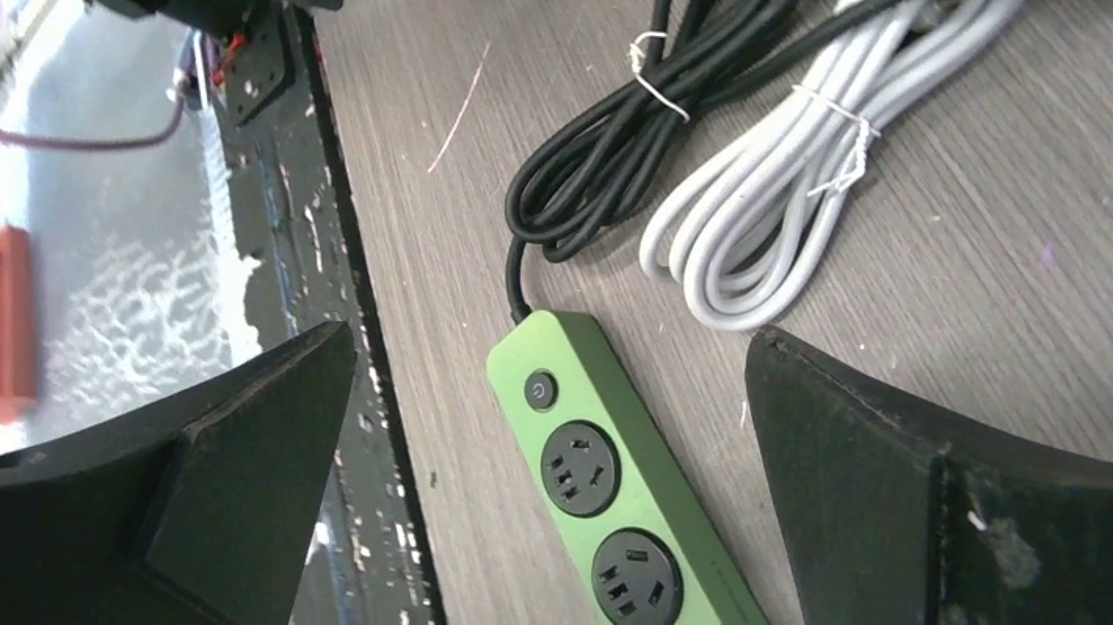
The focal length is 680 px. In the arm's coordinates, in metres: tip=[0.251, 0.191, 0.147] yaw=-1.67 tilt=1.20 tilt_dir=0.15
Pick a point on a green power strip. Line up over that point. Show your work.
Green power strip: at (660, 574)
Going straight down, the gripper lands at: (741, 380)
Error right in the image ≈ -0.023 m
Error up in the image ≈ -0.068 m
Image right, in the arm's axes = (cos(yaw), sin(yaw)) = (cos(-1.67), sin(-1.67)) = (-0.099, -0.995)
Image up, in the arm's axes = (-sin(yaw), cos(yaw)) = (0.995, -0.099)
Move = error right · image right + error up · image up = -0.023 · (-0.099, -0.995) + (-0.068) · (0.995, -0.099) = (-0.065, 0.030) m
New position = tip + move = (0.251, 0.191) + (-0.065, 0.030) = (0.186, 0.221) m
Distance to move = √((-0.065)² + 0.030²) = 0.072 m
Lined up already (within 0.02 m)? 0.072 ≥ 0.02, so no
